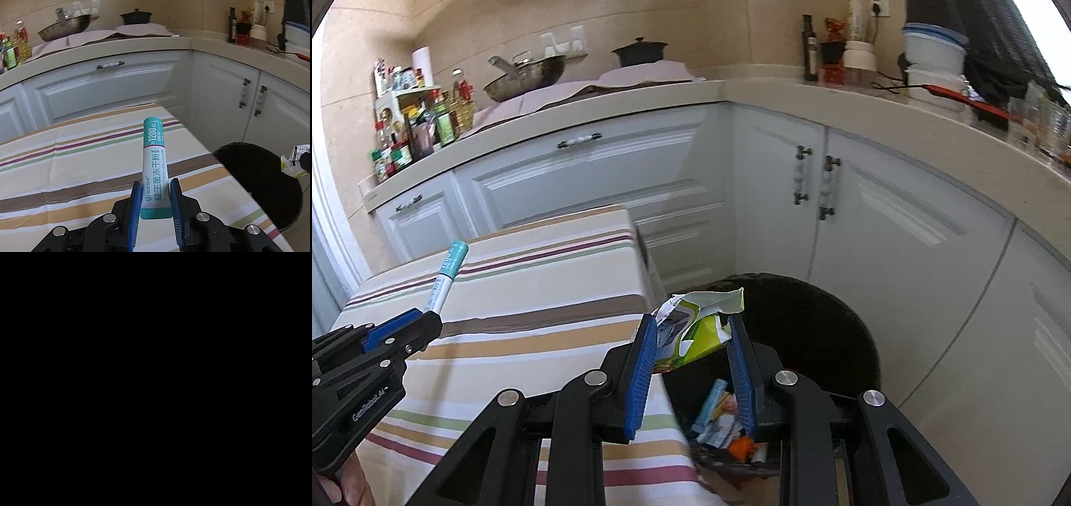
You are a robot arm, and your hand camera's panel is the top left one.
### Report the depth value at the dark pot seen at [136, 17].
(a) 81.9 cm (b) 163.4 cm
a

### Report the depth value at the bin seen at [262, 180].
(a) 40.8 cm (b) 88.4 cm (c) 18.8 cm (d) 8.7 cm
a

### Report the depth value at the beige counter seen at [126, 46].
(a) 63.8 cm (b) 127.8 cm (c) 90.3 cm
a

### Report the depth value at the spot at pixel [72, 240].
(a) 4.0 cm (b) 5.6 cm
b

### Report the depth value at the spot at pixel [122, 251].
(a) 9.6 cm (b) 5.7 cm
b

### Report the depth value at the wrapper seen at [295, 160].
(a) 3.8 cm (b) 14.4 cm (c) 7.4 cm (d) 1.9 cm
b

